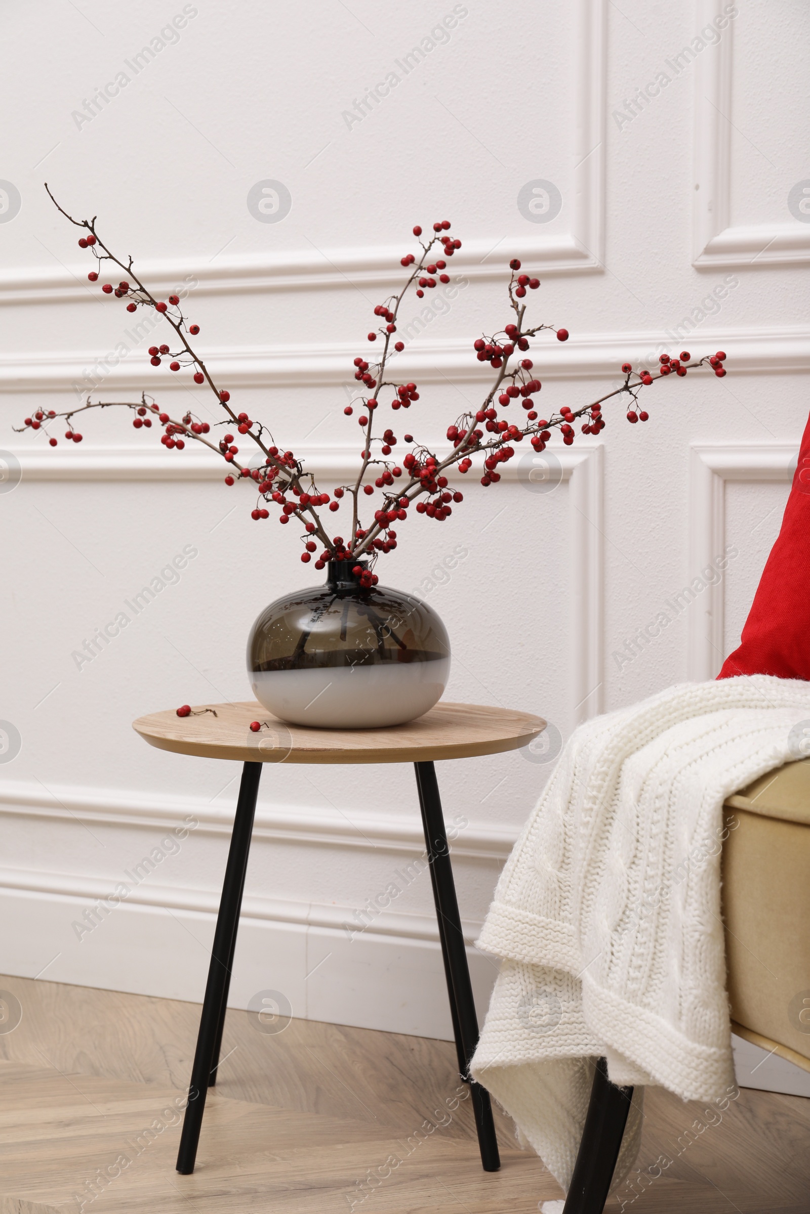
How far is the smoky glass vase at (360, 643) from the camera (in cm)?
281.1
